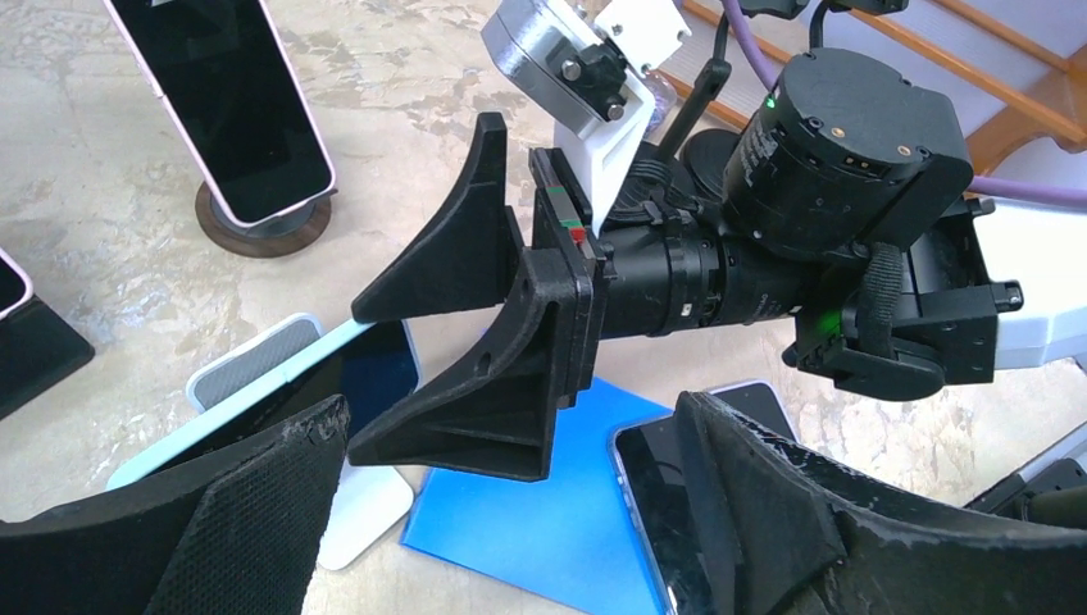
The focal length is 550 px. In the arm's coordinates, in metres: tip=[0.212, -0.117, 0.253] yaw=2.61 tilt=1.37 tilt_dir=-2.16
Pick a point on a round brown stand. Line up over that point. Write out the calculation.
Round brown stand: pixel (277, 237)
Spot straight below the gripper: (438, 533)
Gap right in the picture ≈ -0.139 m
Gap up in the picture ≈ 0.198 m
Picture right, in the arm's axes = (cos(yaw), sin(yaw)) = (cos(2.61), sin(2.61)) = (-0.862, 0.507)
Picture up, in the arm's axes = (-sin(yaw), cos(yaw)) = (-0.507, -0.862)
Move = gap right × picture right + gap up × picture up = -0.139 × (-0.862, 0.507) + 0.198 × (-0.507, -0.862) = (0.019, -0.241) m
Goal = tip + move = (0.212, -0.117) + (0.019, -0.241) = (0.231, -0.358) m
Length of the move = √(0.019² + (-0.241)²) = 0.242 m
Lined up already (within 0.02 m)? 0.242 ≥ 0.02, so no
